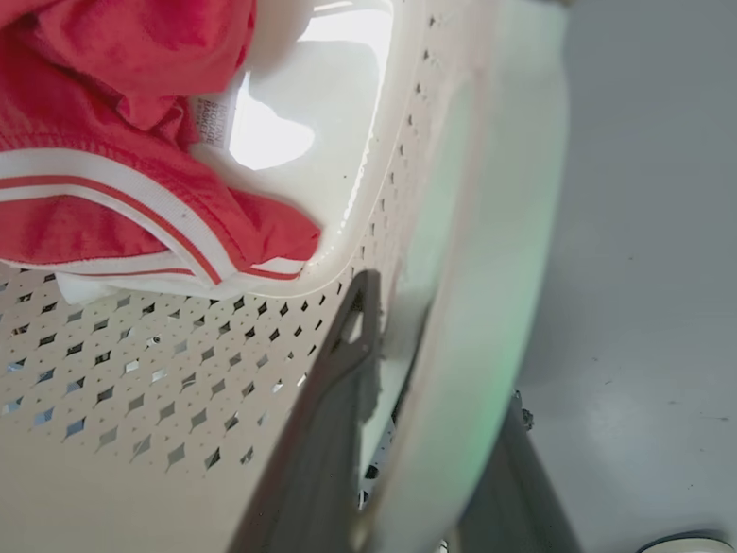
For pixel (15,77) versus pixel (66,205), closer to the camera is pixel (15,77).
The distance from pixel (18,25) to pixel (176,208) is 8.0 cm.
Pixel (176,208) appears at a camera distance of 19.3 cm.
